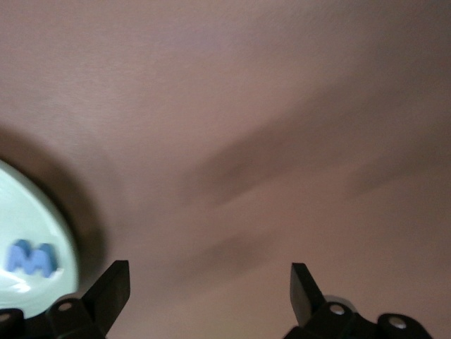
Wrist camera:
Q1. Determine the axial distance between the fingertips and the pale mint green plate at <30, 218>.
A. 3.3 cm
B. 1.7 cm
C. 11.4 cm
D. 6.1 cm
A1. D

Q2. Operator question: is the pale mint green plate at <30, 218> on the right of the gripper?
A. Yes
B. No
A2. B

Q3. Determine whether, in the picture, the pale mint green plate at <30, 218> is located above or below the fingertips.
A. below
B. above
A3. B

